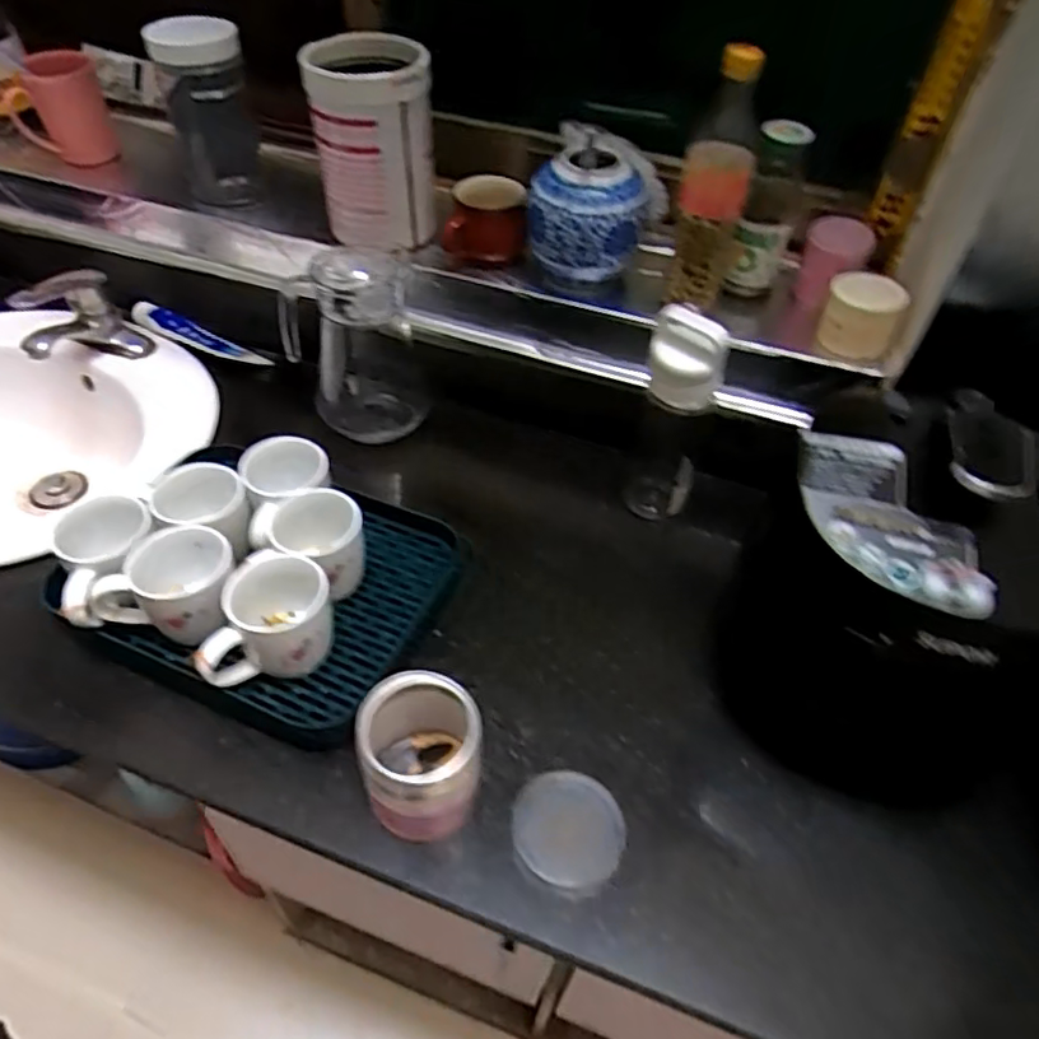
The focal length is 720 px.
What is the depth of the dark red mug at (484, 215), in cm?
81.9
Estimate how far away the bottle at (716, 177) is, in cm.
68.8
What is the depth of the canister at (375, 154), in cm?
79.8
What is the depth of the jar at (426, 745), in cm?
54.7
